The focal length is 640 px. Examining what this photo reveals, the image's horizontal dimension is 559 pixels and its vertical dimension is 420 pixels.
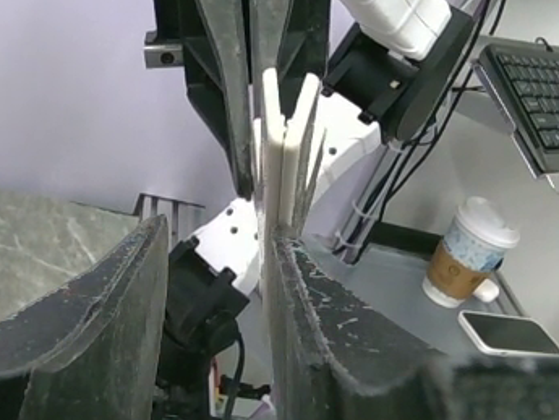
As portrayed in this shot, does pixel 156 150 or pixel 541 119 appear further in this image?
pixel 156 150

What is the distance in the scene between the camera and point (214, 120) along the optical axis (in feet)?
0.794

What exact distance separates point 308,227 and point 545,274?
1.520ft

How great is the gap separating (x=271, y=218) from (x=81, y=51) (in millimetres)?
648

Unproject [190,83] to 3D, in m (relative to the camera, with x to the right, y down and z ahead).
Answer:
(-0.037, -0.052, 0.258)

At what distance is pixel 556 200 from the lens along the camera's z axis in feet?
3.430

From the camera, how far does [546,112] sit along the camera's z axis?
0.659 metres

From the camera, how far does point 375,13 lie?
45.4 centimetres

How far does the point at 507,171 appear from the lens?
1003 mm

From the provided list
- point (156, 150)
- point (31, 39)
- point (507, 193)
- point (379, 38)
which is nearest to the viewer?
point (379, 38)

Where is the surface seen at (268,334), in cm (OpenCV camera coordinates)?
(-1.4, 14.2, 74.2)

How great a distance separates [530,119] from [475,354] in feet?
1.177

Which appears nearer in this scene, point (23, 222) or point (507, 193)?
point (23, 222)

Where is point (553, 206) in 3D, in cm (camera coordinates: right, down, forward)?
(44.2, -0.7, 105.3)

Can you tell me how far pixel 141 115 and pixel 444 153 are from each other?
46.3 cm

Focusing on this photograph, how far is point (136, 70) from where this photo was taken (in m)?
0.751

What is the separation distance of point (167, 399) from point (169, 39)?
0.431 m

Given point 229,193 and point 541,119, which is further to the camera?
point 229,193

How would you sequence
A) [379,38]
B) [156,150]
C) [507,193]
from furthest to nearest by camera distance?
[507,193]
[156,150]
[379,38]

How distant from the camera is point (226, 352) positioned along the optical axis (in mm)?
699

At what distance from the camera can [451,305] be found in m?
0.921

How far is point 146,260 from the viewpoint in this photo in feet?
0.376

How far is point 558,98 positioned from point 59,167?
1.989 ft
